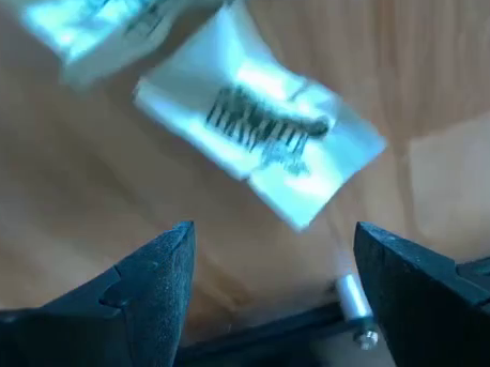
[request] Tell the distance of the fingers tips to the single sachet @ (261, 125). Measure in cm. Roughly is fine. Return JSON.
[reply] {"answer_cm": 4}
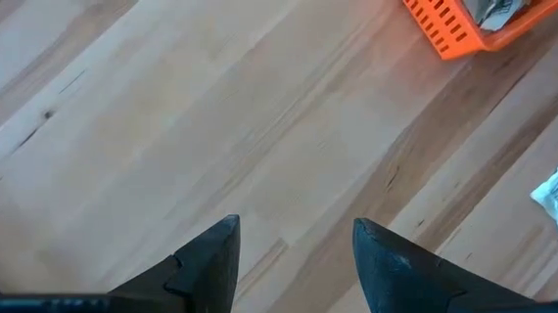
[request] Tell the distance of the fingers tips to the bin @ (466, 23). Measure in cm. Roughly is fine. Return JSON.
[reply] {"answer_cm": 20}
